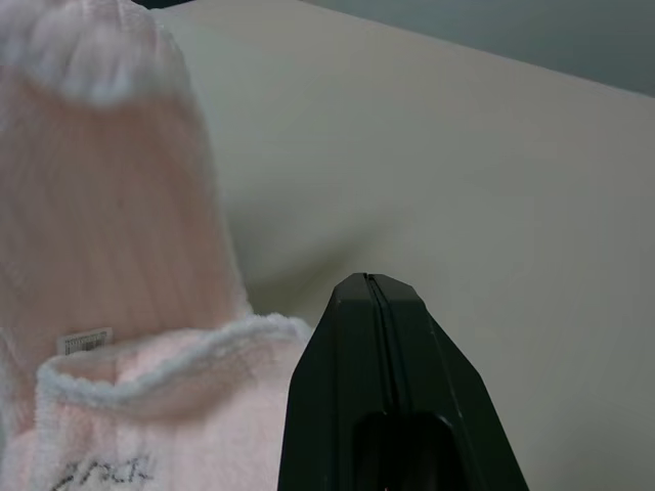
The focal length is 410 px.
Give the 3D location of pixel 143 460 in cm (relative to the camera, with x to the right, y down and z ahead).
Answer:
(-5.9, 7.1, 13.2)

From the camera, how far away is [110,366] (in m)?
0.15

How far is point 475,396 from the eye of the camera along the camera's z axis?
0.06m

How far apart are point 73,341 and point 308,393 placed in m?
0.13

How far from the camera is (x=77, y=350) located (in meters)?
0.15

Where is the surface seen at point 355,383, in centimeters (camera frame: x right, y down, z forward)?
(0.5, 2.0, 6.0)

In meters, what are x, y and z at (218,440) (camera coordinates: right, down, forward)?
(-0.034, 0.065, 0.134)

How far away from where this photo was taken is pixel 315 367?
0.215 feet

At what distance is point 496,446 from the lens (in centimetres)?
5.6

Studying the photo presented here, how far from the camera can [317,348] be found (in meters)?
0.07

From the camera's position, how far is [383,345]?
0.216 feet

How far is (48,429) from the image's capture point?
0.453 feet

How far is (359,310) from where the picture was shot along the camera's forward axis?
7.2 centimetres
